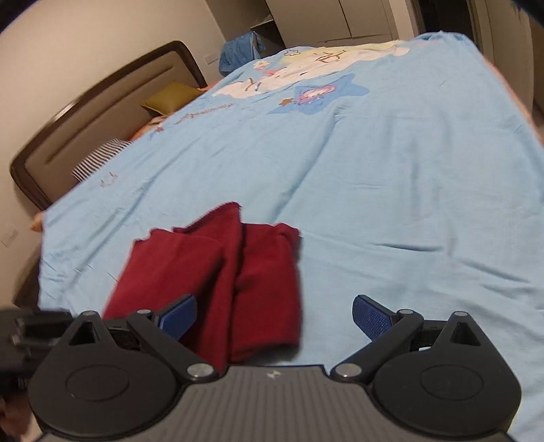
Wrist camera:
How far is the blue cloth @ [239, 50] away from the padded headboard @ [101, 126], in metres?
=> 1.62
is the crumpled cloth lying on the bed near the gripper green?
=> No, the crumpled cloth near the gripper is dark red.
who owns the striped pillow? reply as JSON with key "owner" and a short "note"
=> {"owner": null, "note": "can't tell who owns it from a photo"}
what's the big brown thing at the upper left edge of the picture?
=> It looks like a headboard with a dark brown frame and a lighter panel.
